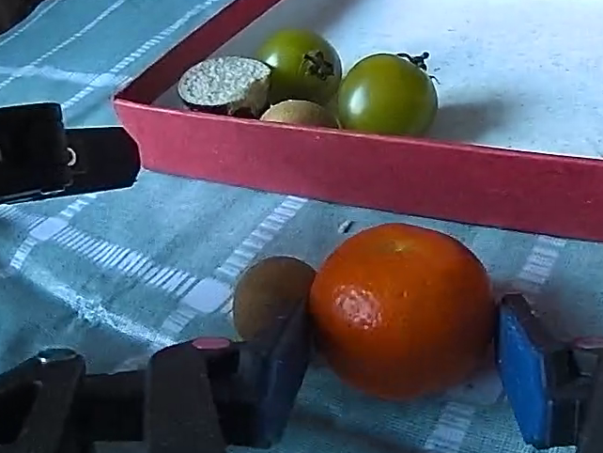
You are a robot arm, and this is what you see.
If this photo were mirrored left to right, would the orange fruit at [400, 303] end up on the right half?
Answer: no
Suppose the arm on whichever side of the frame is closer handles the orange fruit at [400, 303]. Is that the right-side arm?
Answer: yes
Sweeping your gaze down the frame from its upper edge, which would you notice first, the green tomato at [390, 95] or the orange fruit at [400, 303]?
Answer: the green tomato
